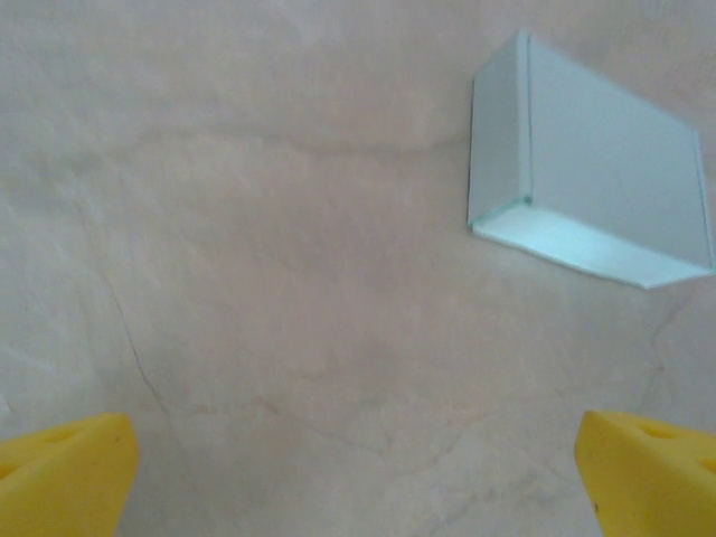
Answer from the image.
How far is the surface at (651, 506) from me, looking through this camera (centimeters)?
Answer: 7.2
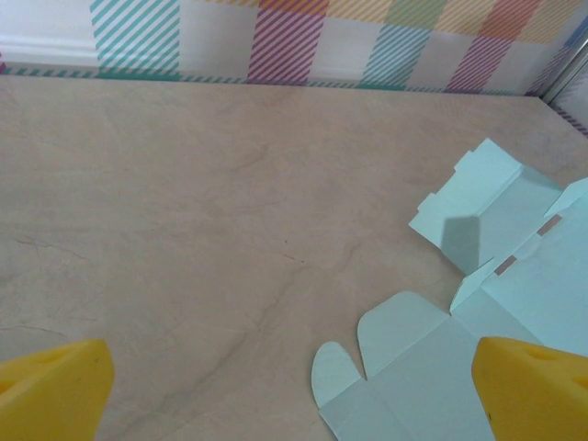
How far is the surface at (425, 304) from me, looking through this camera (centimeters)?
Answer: 29.4
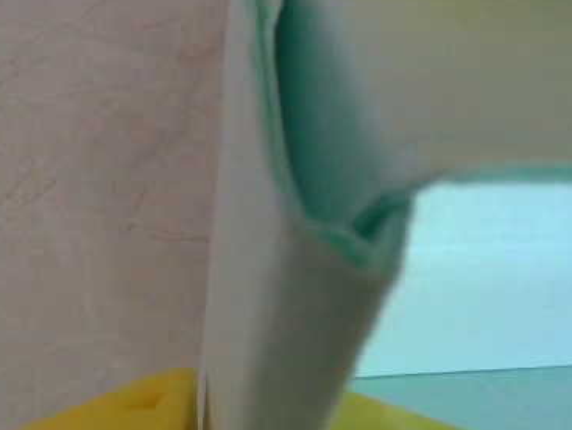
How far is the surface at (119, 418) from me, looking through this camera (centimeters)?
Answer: 7.4
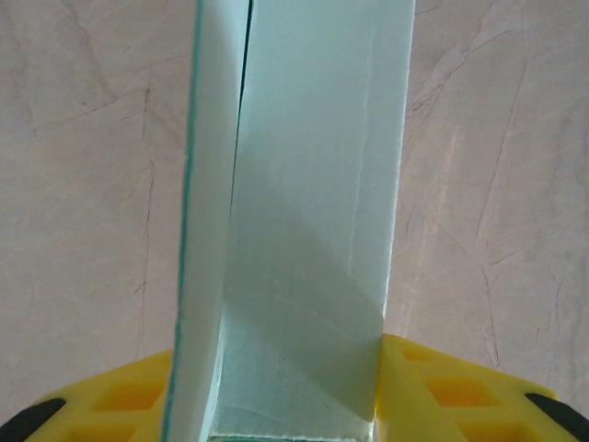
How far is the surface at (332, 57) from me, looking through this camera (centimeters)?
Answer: 8.3
